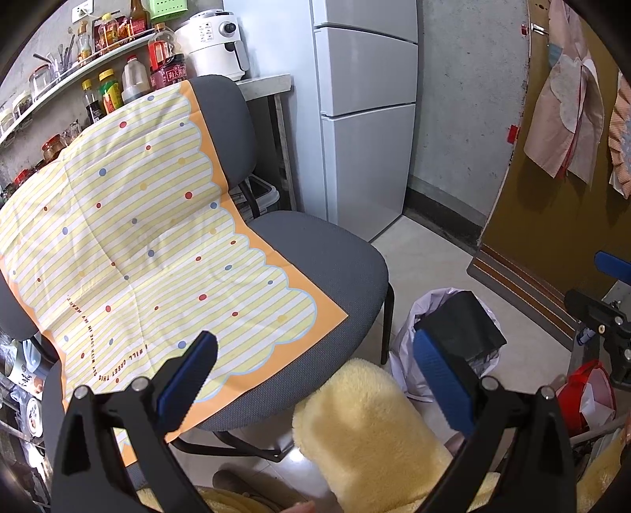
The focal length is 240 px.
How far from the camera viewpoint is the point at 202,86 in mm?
361

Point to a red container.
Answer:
(587, 395)

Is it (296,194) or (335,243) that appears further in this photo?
(296,194)

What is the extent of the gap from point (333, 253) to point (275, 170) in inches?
19.99

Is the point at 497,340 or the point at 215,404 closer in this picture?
the point at 215,404

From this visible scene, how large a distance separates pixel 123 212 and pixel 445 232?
4.243 ft

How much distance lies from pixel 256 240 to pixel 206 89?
35.0cm

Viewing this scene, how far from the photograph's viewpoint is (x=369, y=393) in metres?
0.289

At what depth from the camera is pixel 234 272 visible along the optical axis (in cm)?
43.0

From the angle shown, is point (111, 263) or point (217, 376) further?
point (111, 263)

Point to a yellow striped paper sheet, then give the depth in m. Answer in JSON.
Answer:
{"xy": [137, 245], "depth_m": 0.392}

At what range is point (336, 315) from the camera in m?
0.346

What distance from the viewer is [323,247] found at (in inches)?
17.27

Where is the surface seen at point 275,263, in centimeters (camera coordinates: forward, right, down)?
(42.9, -6.9, -0.6)

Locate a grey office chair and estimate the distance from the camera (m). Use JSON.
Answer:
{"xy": [323, 268], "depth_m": 0.405}

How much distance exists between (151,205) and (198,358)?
1.398ft

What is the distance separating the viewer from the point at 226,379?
0.932 ft

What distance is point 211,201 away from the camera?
47.6 centimetres

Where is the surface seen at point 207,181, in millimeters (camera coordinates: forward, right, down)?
(443, -220, -174)

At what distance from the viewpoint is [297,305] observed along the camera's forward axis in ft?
1.193
